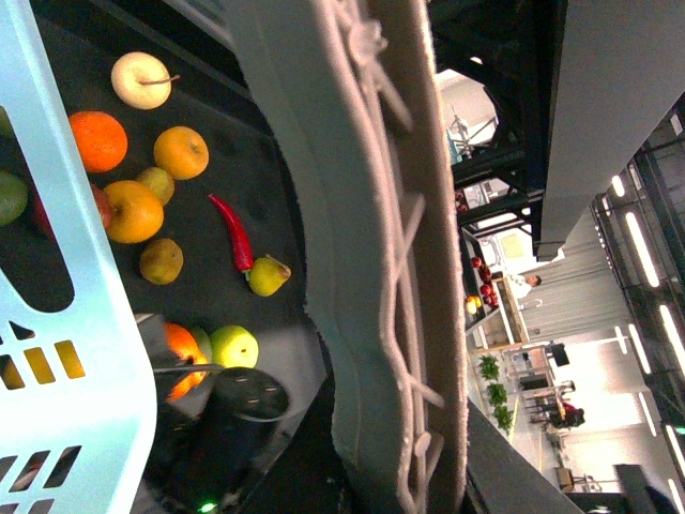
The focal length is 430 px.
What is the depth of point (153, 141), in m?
0.67
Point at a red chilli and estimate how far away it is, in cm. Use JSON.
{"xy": [243, 259], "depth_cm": 76.7}
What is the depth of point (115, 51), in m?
0.63
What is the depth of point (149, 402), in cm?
23.0
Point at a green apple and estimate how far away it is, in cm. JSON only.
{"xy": [233, 345], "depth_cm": 62.9}
